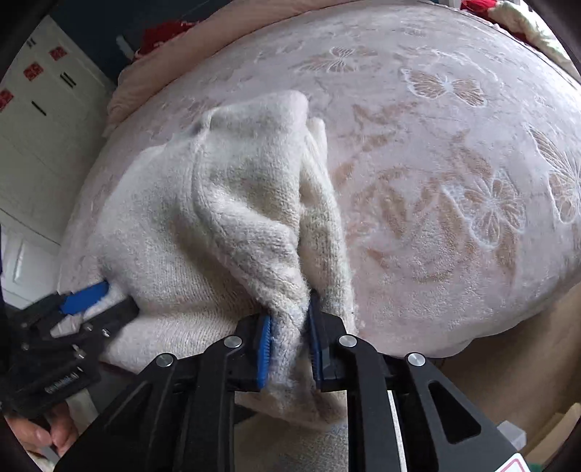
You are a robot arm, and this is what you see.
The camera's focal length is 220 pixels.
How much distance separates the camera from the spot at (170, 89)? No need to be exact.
588 millimetres
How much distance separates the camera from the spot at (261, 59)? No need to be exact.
359 millimetres
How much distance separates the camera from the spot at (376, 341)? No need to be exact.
114 millimetres
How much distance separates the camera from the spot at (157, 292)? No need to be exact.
130 millimetres
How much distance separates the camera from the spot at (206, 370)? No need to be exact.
62 millimetres
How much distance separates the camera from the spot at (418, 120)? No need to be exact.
159 millimetres
